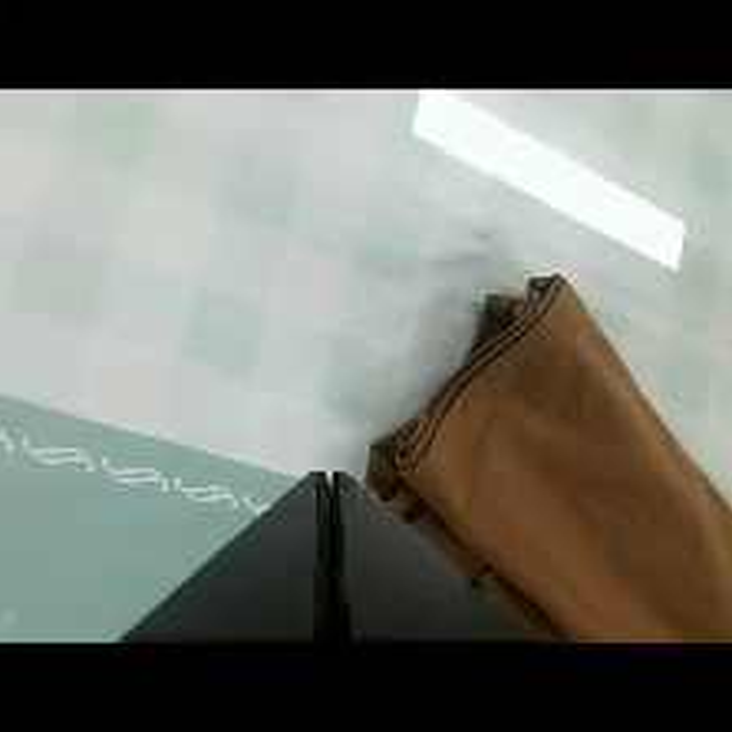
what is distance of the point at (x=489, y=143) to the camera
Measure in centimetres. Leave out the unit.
49.1
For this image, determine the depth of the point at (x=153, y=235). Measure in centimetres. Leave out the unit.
38.1
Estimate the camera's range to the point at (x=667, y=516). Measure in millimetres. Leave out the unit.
457
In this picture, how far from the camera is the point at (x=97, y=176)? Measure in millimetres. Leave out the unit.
373
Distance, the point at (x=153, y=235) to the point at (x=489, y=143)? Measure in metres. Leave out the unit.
0.223
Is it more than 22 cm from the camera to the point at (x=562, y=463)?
Yes.
